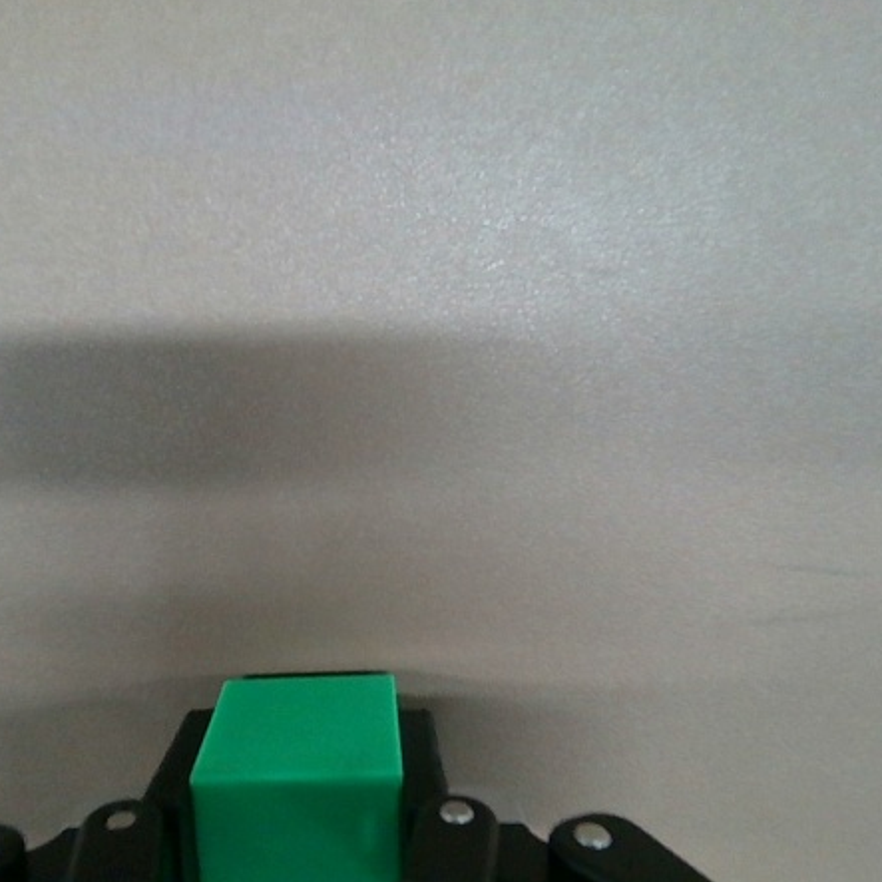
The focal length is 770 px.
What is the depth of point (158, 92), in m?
0.135
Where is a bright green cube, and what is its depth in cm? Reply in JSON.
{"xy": [299, 767], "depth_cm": 12.9}
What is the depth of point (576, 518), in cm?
15.1
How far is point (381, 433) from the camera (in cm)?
14.8
